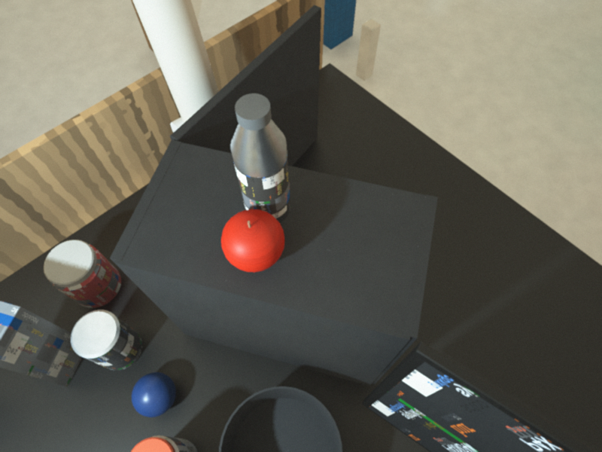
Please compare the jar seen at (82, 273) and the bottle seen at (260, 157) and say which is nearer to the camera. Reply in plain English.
Depth-wise, of the jar seen at (82, 273) and the bottle seen at (260, 157), the nearer is the bottle.

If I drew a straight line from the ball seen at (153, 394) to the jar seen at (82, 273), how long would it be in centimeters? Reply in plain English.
Measured point to point, the ball seen at (153, 394) and the jar seen at (82, 273) are 22.4 centimetres apart.

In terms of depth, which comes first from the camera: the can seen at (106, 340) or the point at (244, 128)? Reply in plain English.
Measured from the camera, the closer of the can seen at (106, 340) and the point at (244, 128) is the point at (244, 128).

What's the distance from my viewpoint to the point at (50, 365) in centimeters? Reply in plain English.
By my estimate, the point at (50, 365) is 66.9 centimetres from the camera.

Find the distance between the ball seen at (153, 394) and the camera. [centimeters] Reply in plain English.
In camera coordinates, the ball seen at (153, 394) has a depth of 65.8 centimetres.

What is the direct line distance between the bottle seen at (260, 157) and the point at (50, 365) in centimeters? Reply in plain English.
The distance of the bottle seen at (260, 157) from the point at (50, 365) is about 52.6 centimetres.

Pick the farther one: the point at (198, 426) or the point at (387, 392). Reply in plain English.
In terms of distance to the camera, between the point at (198, 426) and the point at (387, 392) the larger belongs to the point at (198, 426).

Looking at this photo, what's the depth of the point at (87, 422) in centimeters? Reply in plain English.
From the lens, the point at (87, 422) is about 70.0 centimetres away.

